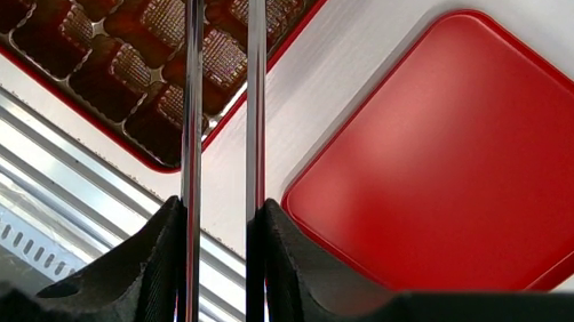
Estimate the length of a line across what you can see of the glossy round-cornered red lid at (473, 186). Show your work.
Actual size ≈ 18.5 cm
Edge pixels: (370, 97), (572, 272)
Apparent size = √((572 - 370)² + (272 - 97)²) = 267 px
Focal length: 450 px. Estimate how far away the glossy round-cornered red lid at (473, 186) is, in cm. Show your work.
Distance from the camera = focal length × actual size / apparent size = 450 × 18.5 / 267 = 31.2 cm
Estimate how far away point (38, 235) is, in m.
0.380
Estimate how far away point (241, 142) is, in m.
0.318
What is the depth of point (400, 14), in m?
0.270
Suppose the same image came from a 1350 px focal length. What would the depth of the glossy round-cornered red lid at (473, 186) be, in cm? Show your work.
Distance from the camera = focal length × actual size / apparent size = 1350 × 18.5 / 267 = 93.5 cm
